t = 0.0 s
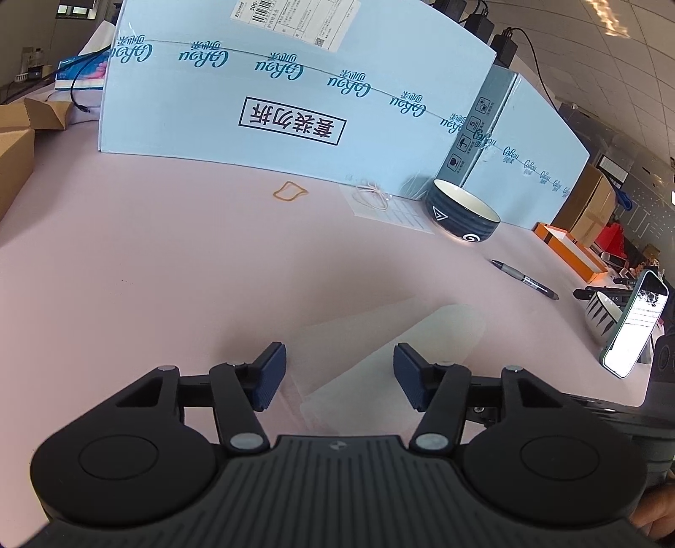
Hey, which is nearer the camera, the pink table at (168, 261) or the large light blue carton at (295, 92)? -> the pink table
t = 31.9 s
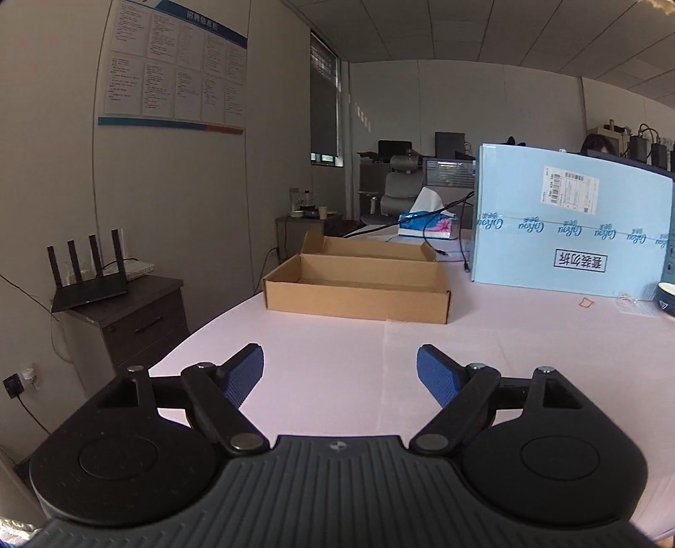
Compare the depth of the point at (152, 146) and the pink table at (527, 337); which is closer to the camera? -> the pink table at (527, 337)
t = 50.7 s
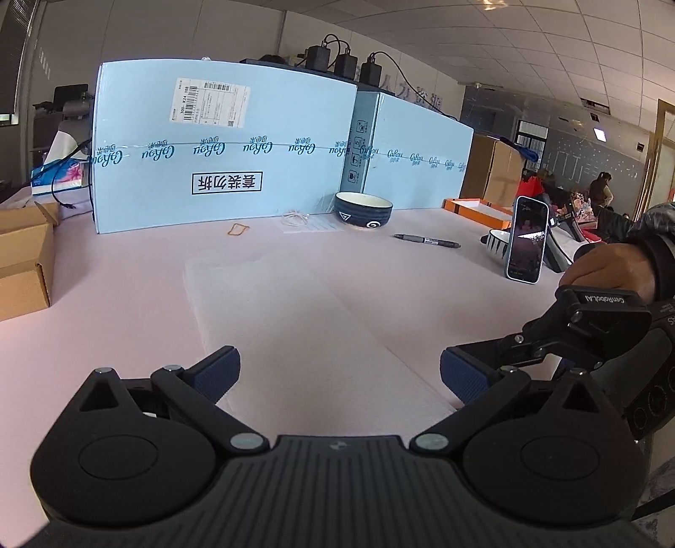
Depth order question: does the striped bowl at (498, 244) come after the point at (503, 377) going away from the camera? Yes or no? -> yes
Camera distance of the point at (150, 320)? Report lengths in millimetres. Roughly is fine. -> 258 mm
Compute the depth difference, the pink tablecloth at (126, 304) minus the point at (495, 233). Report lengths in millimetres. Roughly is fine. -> -300 mm
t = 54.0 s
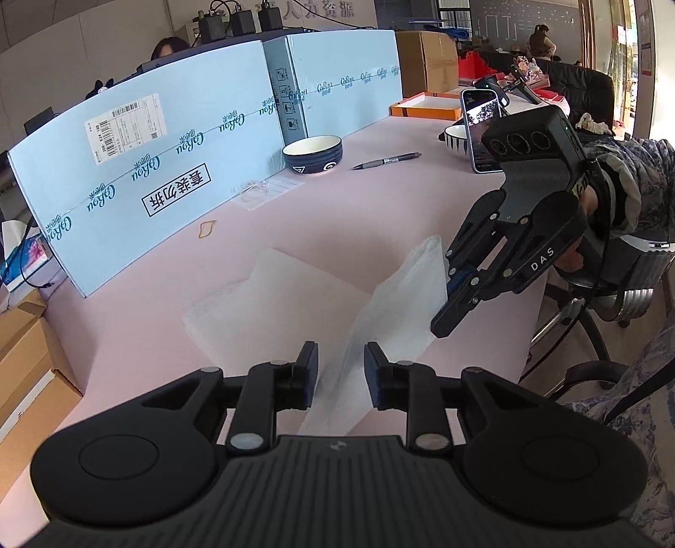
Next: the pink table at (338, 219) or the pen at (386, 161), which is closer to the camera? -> the pink table
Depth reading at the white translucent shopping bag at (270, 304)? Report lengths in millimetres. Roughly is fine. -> 323 mm
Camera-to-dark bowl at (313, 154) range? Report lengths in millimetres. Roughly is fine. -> 519 mm
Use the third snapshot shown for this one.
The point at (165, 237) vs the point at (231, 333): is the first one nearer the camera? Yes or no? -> no
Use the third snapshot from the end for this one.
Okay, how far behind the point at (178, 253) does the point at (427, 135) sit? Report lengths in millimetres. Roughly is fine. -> 2259 mm
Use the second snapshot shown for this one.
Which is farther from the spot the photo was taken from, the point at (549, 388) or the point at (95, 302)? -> the point at (95, 302)
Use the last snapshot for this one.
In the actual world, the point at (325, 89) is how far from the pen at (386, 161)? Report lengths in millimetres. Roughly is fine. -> 250 mm
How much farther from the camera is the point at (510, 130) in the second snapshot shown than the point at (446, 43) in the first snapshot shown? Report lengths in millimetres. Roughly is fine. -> 3108 mm
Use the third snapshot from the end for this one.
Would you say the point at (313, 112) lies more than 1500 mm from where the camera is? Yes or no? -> yes
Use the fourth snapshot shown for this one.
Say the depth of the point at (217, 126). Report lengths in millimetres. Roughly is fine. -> 478 mm
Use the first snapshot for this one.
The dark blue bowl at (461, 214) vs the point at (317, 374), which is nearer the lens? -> the point at (317, 374)
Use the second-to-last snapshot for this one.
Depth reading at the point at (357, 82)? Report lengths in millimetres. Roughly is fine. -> 661 mm
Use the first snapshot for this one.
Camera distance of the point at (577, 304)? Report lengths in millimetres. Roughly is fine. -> 440 mm
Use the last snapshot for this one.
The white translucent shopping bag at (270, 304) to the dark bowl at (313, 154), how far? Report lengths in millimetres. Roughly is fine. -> 310 mm
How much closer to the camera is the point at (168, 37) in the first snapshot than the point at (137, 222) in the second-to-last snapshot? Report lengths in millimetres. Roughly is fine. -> 215 mm
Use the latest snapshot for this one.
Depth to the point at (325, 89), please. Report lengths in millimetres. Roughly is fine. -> 629 mm
